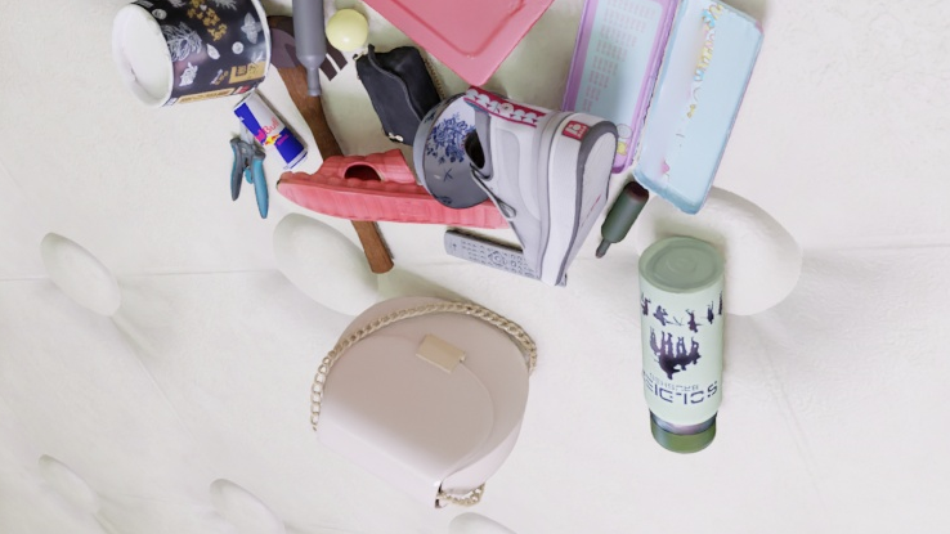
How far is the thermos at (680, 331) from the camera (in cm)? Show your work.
Edge pixels: (682, 236), (680, 453)
Real size parallel to the image plane ≈ 20.7 cm
Apparent size = √((682 − 680)² + (453 − 236)²) = 217 px
Focal length ≈ 1180 px
Depth = focal length × real size / apparent size = 1180 × 20.7 / 217 = 112.6 cm
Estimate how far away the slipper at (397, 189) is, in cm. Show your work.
Edge pixels: (278, 192), (493, 204)
Real size parallel to the image plane ≈ 21.5 cm
Apparent size = √((493 − 278)² + (204 − 192)²) = 215 px
Depth = focal length × real size / apparent size = 1180 × 21.5 / 215 = 118.0 cm
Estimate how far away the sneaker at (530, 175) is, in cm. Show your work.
Edge pixels: (541, 108), (542, 282)
Real size parallel to the image plane ≈ 15.6 cm
Apparent size = √((542 − 541)² + (282 − 108)²) = 174 px
Depth = focal length × real size / apparent size = 1180 × 15.6 / 174 = 105.8 cm
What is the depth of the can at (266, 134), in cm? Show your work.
Edge pixels: (240, 98), (299, 164)
Real size parallel to the image plane ≈ 9.6 cm
Apparent size = √((299 − 240)² + (164 − 98)²) = 89 px
Depth = focal length × real size / apparent size = 1180 × 9.6 / 89 = 127.3 cm
